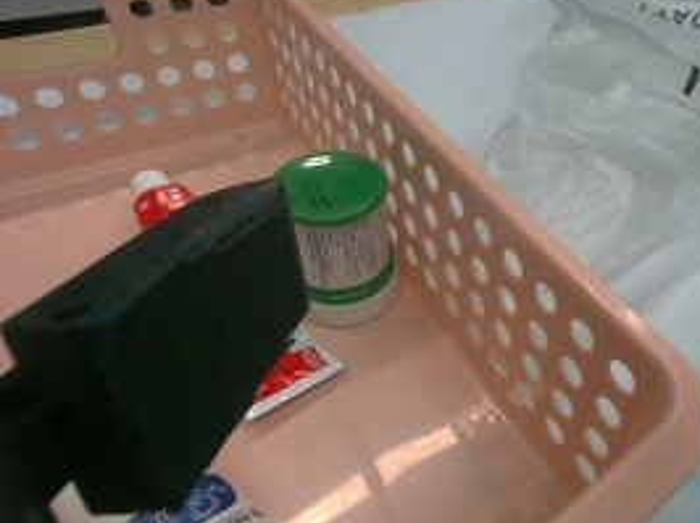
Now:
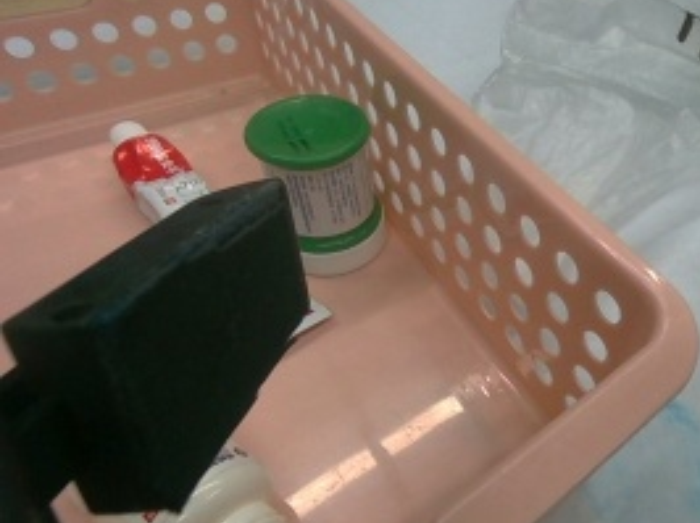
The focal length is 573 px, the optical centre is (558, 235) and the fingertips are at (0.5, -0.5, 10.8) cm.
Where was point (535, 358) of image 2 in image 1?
[546, 416]
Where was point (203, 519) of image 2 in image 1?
out of view
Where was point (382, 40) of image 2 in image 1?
[399, 99]
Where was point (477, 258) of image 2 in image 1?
[491, 316]
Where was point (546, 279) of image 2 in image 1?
[559, 342]
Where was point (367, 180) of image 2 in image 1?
[382, 233]
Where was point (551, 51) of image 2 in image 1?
[561, 105]
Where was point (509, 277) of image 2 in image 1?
[522, 336]
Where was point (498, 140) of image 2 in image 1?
[505, 196]
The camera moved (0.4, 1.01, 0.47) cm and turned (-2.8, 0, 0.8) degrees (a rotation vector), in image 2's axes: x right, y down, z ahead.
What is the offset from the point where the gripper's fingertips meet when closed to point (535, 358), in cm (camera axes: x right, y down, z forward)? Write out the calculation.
Match in image 1: (546, 416)
Lens distortion: small
Corrected for the turn = (546, 416) rotated by (2.8, 0, -0.8) degrees = (548, 386)
Shift in y = 386 - 358 = 28 px
Pixels from centre = 386 - 235 = 151 px
Depth = (focal length * move down - pixels from centre * move ahead) / shift = (573 * 1.01 - 151 * 0.47) / 28 = (578.73 - 70.97) / 28 = 507.76 / 28 = 18.1 cm
Right of the camera = (x - centre x) * depth / focal length = (535 - 558) * 18.1 / 573 = -0.7 cm
Down from the camera = (y - centre y) * depth / focal length = (358 - 235) * 18.1 / 573 = 3.9 cm
Offset = (right, down, depth) - fingertips = (-0.7, 3.9, 18.1) - (0.5, -0.5, 10.8) = (-1.2, 4.4, 7.3) cm
Between the fingers? no
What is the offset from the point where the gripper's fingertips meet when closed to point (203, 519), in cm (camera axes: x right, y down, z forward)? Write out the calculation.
Match in image 1: out of view, so can't triangulate
Depth by eye: about 13.1 cm
Right of the camera = (x - centre x) * depth / focal length = (203 - 558) * 13.1 / 573 = -8.1 cm
Down from the camera = (y - centre y) * depth / focal length = (519 - 235) * 13.1 / 573 = 6.5 cm
Offset = (right, down, depth) - fingertips = (-8.1, 6.5, 13.1) - (0.5, -0.5, 10.8) = (-8.6, 7.0, 2.3) cm
Between the fingers? no
